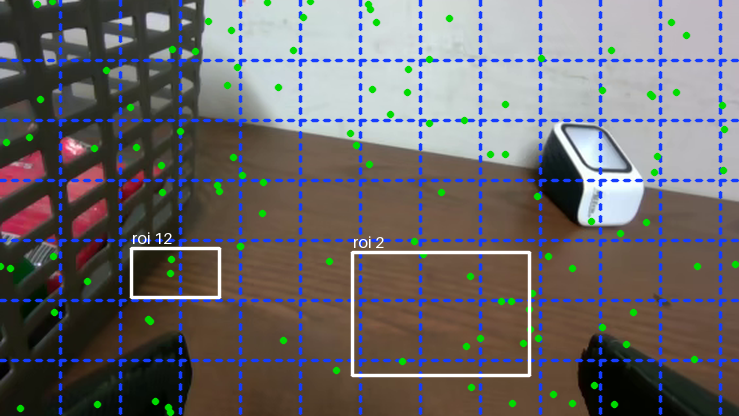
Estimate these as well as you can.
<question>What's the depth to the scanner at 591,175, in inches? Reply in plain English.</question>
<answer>The scanner at 591,175 appears at a camera distance of 18.0 inches.</answer>
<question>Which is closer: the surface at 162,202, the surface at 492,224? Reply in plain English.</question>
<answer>The surface at 162,202 and the surface at 492,224 differ in depth, and the closer of them is the surface at 162,202.</answer>
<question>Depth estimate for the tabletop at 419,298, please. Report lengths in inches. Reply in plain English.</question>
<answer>Seen from the camera, the tabletop at 419,298 lies at a depth of 13.8 inches.</answer>
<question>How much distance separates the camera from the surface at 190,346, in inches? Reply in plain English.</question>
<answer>The surface at 190,346 has a depth from the camera of 11.2 inches.</answer>
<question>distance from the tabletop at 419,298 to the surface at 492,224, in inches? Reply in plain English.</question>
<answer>The distance separating the tabletop at 419,298 and the surface at 492,224 is roughly 6.1 inches.</answer>
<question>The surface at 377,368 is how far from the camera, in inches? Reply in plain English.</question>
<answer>The distance from the camera to the surface at 377,368 is 11.3 inches.</answer>
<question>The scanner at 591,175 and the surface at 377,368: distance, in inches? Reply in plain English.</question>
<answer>Measured in 3D, the distance from the scanner at 591,175 to the surface at 377,368 is 12.8 inches.</answer>
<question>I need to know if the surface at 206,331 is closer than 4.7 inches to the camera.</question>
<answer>no</answer>
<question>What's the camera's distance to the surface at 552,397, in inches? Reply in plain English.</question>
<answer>The estimated depth of the surface at 552,397 from the camera is 11.3 inches.</answer>
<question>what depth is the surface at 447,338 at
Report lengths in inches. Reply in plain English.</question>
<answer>From the viewpoint of this photo, the surface at 447,338 is 12.5 inches away.</answer>
